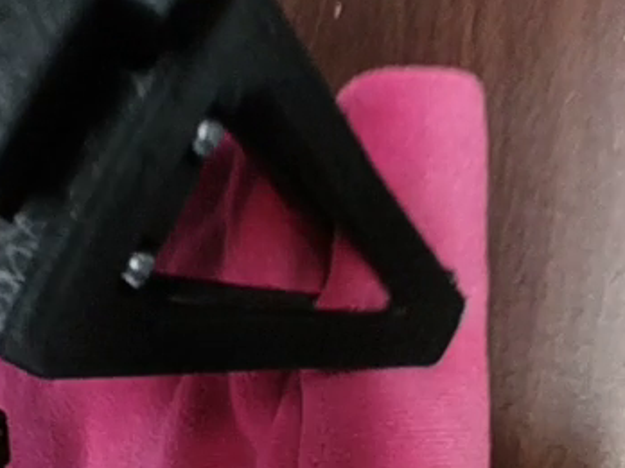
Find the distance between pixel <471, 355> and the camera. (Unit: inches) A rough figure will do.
5
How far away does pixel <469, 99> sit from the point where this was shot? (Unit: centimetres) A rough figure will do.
12
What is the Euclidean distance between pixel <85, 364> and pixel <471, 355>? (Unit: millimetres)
78
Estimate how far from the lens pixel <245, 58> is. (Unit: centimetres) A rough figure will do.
8
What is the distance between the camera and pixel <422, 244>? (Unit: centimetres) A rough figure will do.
11
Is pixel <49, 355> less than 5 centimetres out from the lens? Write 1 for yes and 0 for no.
0
